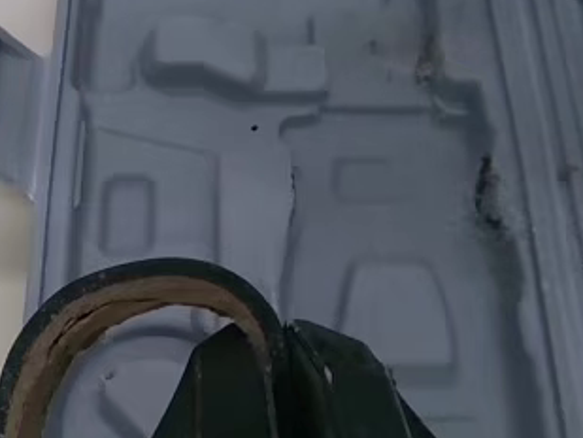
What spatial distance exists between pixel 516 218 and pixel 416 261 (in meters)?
0.025

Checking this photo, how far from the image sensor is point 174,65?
19.5cm

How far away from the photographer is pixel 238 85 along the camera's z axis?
19.6 cm

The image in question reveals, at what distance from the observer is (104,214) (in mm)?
186

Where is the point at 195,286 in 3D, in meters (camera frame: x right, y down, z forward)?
(-0.017, 0.012, 0.131)

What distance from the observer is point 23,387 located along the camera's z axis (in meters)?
0.134

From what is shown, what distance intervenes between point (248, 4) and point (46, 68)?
0.214 feet

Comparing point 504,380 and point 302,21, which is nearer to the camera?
point 504,380

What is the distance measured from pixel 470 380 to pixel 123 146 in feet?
0.342

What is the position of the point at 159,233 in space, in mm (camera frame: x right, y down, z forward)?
(-33, 4, 185)

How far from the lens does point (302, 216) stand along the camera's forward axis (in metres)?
0.192

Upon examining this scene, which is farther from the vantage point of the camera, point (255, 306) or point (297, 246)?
point (297, 246)

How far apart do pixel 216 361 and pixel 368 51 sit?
0.149 m

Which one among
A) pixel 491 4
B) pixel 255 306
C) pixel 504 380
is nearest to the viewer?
pixel 255 306

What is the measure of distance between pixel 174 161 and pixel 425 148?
0.219ft

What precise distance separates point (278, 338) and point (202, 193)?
105 millimetres

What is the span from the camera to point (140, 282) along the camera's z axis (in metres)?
0.134

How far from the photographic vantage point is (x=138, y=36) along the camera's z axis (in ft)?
0.696

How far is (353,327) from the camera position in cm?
17.8

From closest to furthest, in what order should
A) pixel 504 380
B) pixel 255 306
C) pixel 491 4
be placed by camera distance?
pixel 255 306 → pixel 504 380 → pixel 491 4

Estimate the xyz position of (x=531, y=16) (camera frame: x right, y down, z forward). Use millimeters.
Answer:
(62, -53, 207)

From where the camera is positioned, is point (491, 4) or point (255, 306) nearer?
point (255, 306)

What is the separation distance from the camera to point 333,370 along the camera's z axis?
0.079 metres
